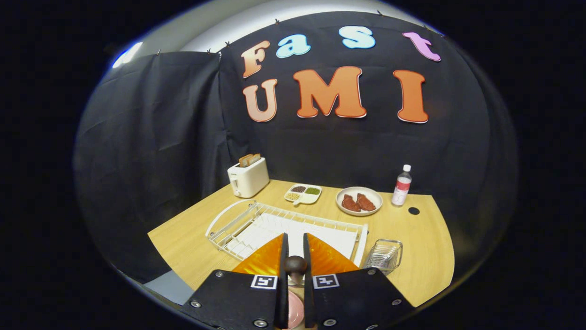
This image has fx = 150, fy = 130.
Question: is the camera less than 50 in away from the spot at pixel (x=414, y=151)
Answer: yes

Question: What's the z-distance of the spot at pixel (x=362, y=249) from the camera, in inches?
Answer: about 8.4 in

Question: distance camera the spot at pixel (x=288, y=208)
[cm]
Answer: about 56.6 cm

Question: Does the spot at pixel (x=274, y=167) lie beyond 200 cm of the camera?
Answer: no

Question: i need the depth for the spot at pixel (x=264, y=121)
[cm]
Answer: about 86.2 cm

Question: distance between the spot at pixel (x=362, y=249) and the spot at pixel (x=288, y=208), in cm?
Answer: about 38.0 cm

